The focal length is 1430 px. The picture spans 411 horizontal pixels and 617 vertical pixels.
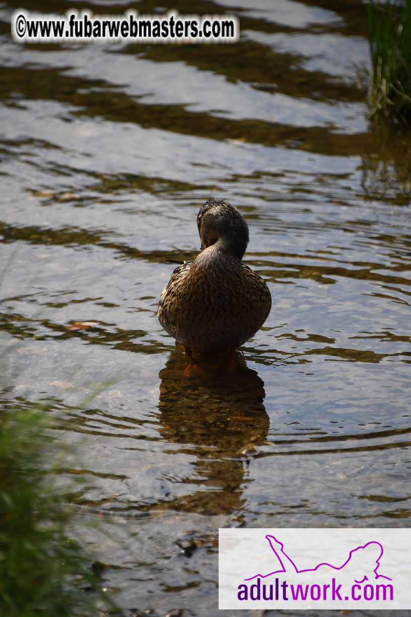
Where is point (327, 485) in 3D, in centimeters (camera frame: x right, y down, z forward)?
(65, 94, 763)

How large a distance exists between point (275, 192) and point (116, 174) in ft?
6.94

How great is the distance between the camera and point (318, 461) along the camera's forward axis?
8.02m

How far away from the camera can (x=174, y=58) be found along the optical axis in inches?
918

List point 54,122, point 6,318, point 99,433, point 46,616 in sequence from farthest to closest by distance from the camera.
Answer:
point 54,122 → point 6,318 → point 99,433 → point 46,616

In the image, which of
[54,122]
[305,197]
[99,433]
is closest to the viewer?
[99,433]

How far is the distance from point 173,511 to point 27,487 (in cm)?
174

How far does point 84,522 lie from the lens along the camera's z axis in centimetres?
673

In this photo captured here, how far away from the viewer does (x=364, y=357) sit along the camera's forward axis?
10.1m

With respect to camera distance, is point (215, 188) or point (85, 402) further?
point (215, 188)

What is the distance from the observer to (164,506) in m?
7.37

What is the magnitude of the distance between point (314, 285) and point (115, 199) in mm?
3984

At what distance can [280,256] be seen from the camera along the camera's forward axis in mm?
13062

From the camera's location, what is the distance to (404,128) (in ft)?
61.5

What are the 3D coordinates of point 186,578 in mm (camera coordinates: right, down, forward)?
(-85, 1217, 6457)

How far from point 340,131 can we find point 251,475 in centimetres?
1138

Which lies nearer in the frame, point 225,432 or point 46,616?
point 46,616

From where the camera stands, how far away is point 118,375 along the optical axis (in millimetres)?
9828

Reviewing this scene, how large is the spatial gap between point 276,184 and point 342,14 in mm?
10961

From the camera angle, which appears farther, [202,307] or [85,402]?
[202,307]

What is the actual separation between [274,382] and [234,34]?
16053mm

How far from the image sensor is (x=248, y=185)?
52.1 ft

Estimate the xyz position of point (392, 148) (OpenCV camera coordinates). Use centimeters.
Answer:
(231, -197, 1772)
